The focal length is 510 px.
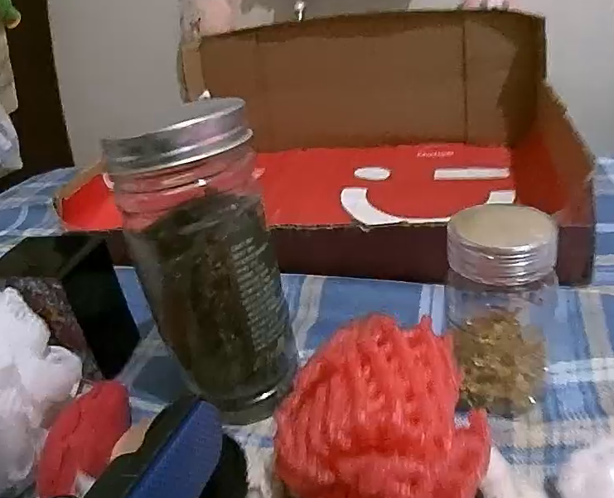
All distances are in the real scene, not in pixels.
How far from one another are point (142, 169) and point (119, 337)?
0.428 ft

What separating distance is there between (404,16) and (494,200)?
0.214 metres

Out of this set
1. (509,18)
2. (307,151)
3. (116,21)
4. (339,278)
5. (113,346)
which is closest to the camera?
(113,346)

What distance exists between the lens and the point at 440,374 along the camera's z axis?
0.143 metres

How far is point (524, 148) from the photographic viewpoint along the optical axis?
17.45 inches

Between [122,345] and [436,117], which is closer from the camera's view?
[122,345]

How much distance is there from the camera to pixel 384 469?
0.385ft

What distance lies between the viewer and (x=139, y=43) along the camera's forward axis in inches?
58.01

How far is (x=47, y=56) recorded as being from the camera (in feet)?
5.066

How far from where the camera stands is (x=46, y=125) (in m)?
1.592

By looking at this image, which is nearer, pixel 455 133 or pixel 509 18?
pixel 509 18

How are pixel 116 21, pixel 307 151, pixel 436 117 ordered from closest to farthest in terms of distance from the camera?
1. pixel 436 117
2. pixel 307 151
3. pixel 116 21

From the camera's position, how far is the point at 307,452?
13.8 cm

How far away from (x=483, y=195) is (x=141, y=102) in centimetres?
143.8

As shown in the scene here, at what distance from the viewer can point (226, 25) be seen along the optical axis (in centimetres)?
130.2

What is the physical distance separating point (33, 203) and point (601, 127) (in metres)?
1.313

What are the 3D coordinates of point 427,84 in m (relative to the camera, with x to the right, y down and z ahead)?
(0.114, -0.164, 0.479)

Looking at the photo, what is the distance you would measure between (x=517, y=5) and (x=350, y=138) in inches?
35.58

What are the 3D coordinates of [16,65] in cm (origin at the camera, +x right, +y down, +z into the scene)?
(-98.7, -57.8, 140.6)

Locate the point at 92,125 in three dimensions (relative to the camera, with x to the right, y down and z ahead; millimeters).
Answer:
(-777, -425, 1666)

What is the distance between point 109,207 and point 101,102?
1.411 metres

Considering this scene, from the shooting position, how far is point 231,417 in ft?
0.701

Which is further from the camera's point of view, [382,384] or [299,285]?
[299,285]
